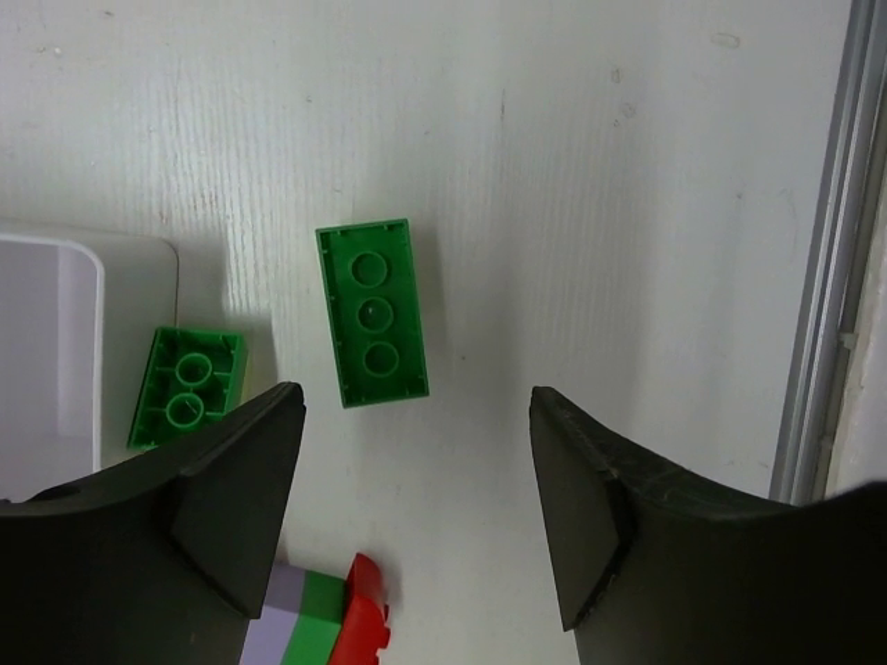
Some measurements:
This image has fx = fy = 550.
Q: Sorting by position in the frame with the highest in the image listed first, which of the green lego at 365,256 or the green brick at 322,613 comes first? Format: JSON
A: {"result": "the green lego"}
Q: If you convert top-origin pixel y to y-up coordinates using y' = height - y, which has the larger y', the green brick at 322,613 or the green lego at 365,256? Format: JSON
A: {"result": "the green lego"}
